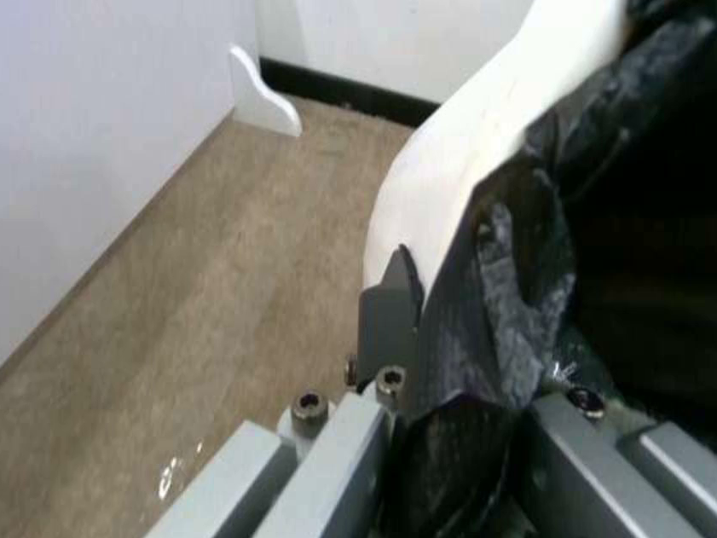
### The point at (602, 471) is how far from the camera, in inches? Round it.
3 in

### Now find how far the point at (602, 471) is from the point at (200, 529). Give it in inches. Round it.
3 in

### Estimate the distance from the camera to the point at (329, 163). Give it in inches. Round it.
31 in

